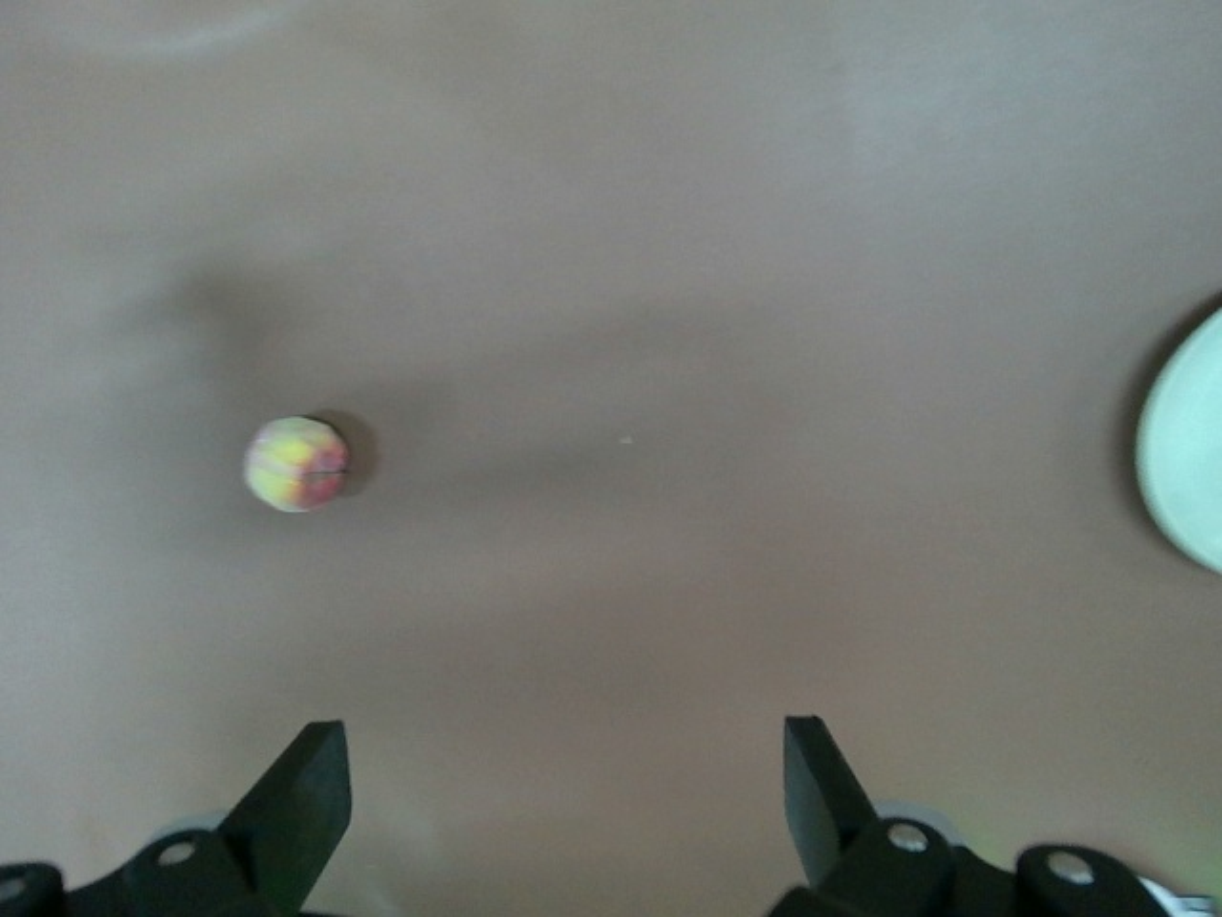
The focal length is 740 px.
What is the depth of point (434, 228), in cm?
57.4
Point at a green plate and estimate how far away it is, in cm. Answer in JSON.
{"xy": [1188, 476], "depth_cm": 50.4}
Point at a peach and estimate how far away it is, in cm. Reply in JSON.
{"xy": [294, 465], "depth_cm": 59.4}
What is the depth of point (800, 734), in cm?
14.1
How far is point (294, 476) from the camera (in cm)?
59.6
